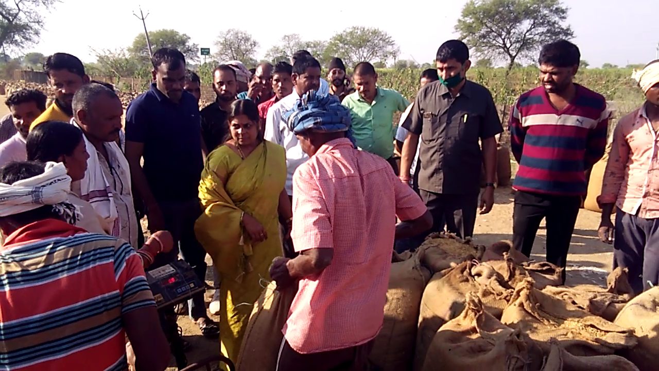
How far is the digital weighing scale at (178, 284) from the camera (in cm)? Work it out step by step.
Edge pixels: (152, 292), (197, 275)
True size ≈ 24.4 cm
Size in the image = √((197 − 152)² + (292 − 275)²) = 48 px
Focal length ≈ 470 px
Distance from the camera = focal length × true size / size in the image = 470 × 24.4 / 48 = 238.9 cm
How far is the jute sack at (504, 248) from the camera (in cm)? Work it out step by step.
Edge pixels: (483, 255), (529, 259)
True size ≈ 28.9 cm
Size in the image = √((529 − 483)² + (259 − 255)²) = 46 px
Distance from the camera = focal length × true size / size in the image = 470 × 28.9 / 46 = 295.3 cm
